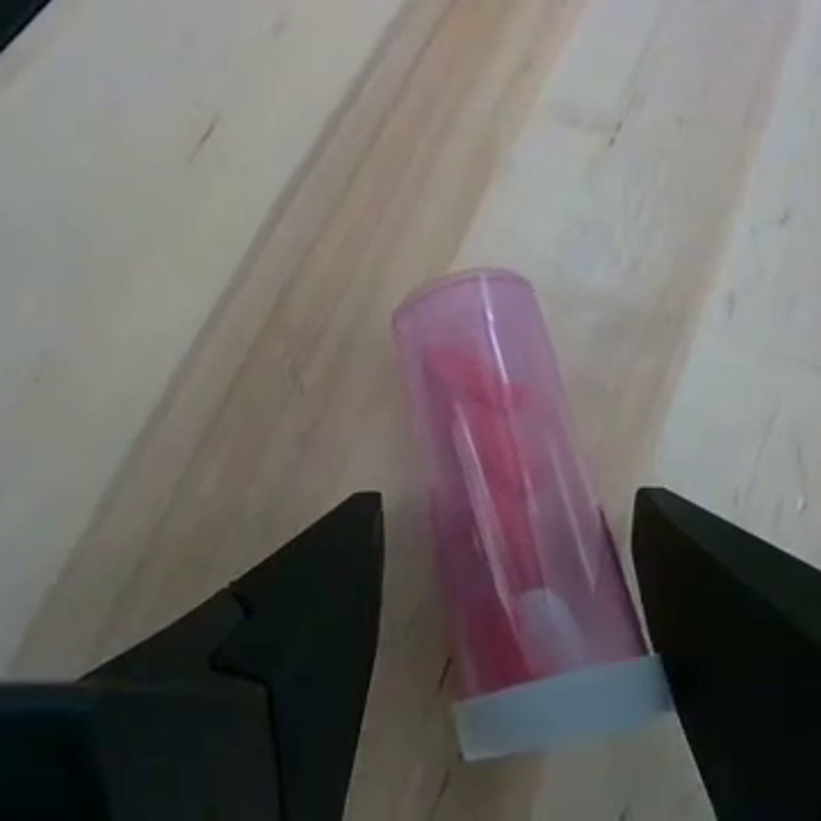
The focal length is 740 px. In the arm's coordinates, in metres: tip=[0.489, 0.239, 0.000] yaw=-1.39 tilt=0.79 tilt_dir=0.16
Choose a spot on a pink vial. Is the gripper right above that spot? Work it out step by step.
Pink vial: at (562, 680)
Spot straight below the gripper: (525, 533)
Error right in the picture ≈ 0.003 m
Error up in the picture ≈ -0.021 m
Picture right, in the arm's axes = (cos(yaw), sin(yaw)) = (cos(-1.39), sin(-1.39)) = (0.180, -0.984)
Picture up, in the arm's axes = (-sin(yaw), cos(yaw)) = (0.984, 0.180)
Move = error right · picture right + error up · picture up = 0.003 · (0.180, -0.984) + (-0.021) · (0.984, 0.180) = (-0.020, -0.007) m
Target = tip + move = (0.489, 0.239) + (-0.020, -0.007) = (0.469, 0.232) m
Distance to move = √((-0.020)² + (-0.007)²) = 0.021 m
Lined up (within 0.02 m)? 0.021 ≥ 0.02, so no
